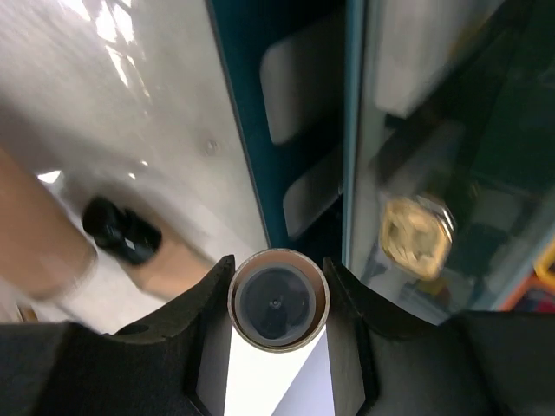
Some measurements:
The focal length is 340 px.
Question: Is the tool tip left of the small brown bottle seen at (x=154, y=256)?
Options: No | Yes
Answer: No

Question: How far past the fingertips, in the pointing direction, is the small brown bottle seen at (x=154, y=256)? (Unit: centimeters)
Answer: 0.9 centimeters.

